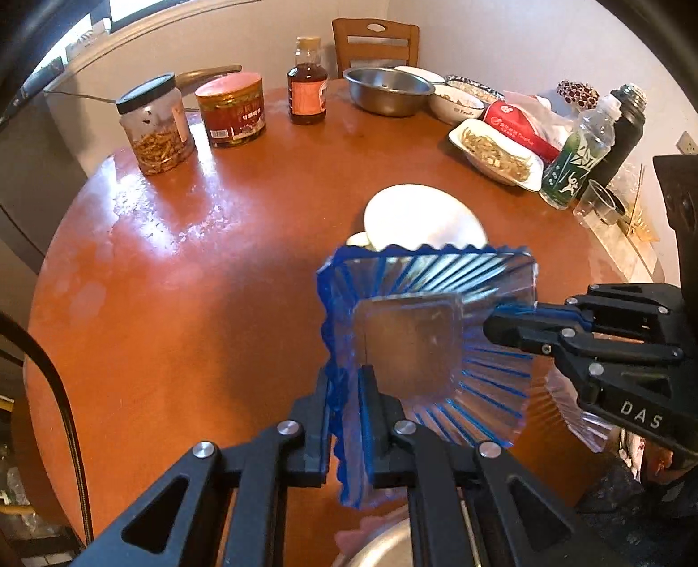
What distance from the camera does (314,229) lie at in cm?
27.6

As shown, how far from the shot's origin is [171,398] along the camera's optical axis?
0.586 ft

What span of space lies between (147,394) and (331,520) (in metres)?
0.183

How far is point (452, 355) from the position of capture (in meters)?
0.142

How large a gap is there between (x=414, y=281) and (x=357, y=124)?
1.205 feet

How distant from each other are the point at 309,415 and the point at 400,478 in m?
0.036

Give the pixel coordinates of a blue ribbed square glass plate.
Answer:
(421, 344)

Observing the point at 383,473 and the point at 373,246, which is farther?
the point at 373,246

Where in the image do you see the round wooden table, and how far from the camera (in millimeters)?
(194, 282), 234 millimeters

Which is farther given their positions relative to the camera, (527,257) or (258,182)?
(258,182)

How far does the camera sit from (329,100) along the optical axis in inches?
17.78

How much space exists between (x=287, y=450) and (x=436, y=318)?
0.106 metres

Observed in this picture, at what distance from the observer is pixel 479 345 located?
13.9 centimetres

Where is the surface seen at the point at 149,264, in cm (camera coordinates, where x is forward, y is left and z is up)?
(24.1, 21.6, 2.5)

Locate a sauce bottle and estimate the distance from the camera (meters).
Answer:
(306, 82), 0.321 meters

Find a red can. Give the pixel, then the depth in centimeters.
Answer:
(231, 109), 29.9 centimeters

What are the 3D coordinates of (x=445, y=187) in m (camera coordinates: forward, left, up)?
(0.333, -0.127, 0.128)

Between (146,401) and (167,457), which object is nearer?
(167,457)

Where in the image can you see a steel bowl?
(389, 89)

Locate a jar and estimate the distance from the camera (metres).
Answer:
(156, 124), 0.258 metres

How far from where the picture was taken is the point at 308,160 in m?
0.338

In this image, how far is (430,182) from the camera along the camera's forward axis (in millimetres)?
336

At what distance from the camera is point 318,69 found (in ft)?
1.046
